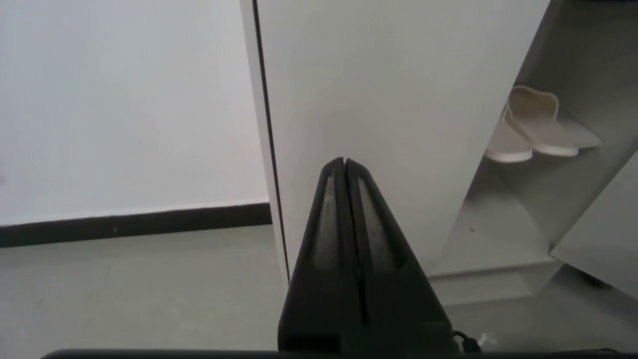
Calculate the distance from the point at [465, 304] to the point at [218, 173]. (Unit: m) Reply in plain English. Measured point to point, the point at [465, 304] and the point at [218, 173] are 0.589 m apart.
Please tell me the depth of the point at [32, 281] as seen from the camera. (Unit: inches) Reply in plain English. The depth of the point at [32, 281] is 28.1 in.
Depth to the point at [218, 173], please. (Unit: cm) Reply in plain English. From where the picture was taken, the point at [218, 173] is about 70.8 cm away.
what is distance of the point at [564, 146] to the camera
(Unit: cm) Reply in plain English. Measured from the camera, the point at [564, 146] is 45.5 cm away.
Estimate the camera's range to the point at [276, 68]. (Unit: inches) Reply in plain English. From where the picture was taken, the point at [276, 68] is about 10.6 in away.
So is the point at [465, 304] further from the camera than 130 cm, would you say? No.
